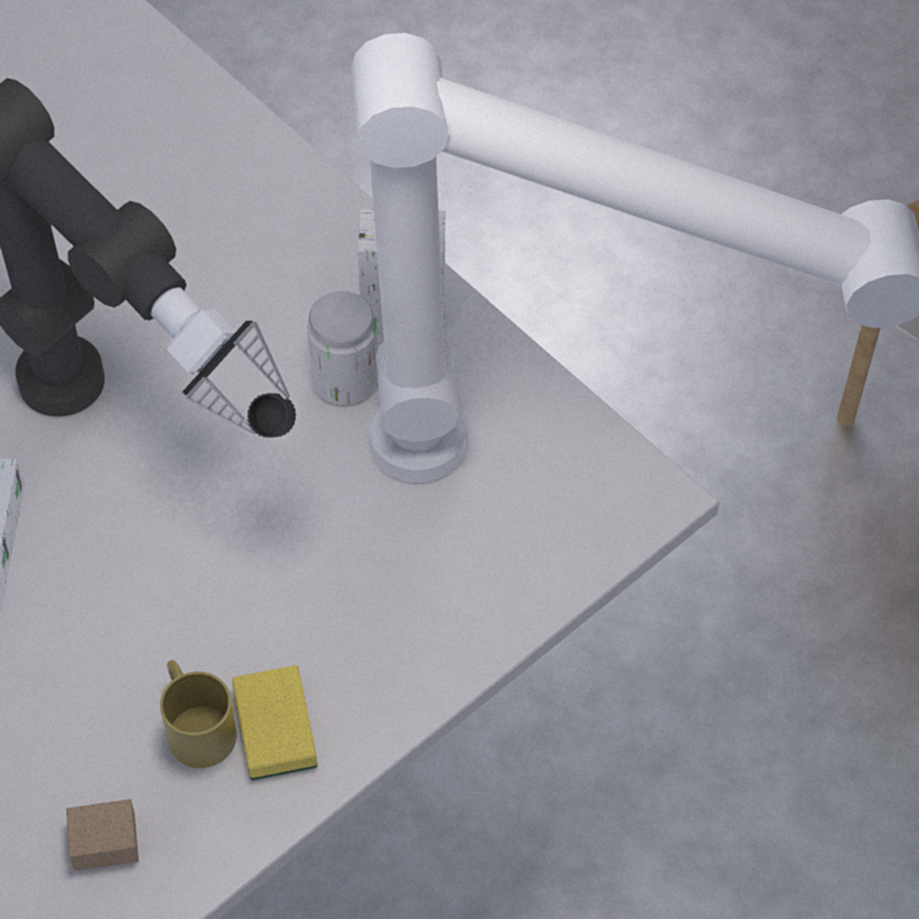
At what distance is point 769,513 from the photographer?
3.331 meters

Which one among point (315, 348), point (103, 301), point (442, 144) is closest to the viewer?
point (442, 144)

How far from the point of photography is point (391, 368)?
245.2 centimetres

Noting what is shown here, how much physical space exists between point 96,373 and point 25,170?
0.393m

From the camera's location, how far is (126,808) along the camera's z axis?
7.589 feet

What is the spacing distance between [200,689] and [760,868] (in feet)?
3.223

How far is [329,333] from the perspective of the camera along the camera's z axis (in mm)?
2543

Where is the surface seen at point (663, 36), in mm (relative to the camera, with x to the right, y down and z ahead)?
(356, -736, 3871)

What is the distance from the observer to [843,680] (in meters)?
3.177

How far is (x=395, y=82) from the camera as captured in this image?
81.80 inches

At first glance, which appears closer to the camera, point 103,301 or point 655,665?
point 103,301

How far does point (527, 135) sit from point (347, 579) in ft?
2.057

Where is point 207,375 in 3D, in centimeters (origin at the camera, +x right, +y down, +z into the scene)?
(-26.4, -8.8, 233.1)

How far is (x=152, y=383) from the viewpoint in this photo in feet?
8.719

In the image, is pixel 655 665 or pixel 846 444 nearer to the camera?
pixel 655 665

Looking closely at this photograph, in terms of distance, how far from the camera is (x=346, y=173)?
3.691 m

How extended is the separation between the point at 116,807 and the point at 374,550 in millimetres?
426
